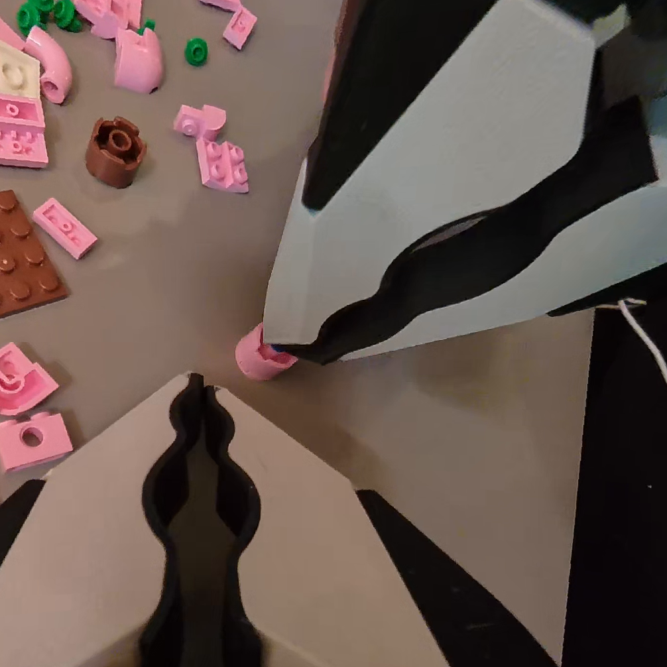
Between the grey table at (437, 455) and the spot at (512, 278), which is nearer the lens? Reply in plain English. The spot at (512, 278) is in front.
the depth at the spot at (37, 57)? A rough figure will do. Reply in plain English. It's roughly 16 cm from the lens.
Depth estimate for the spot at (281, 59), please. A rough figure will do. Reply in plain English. Maybe 24 cm.
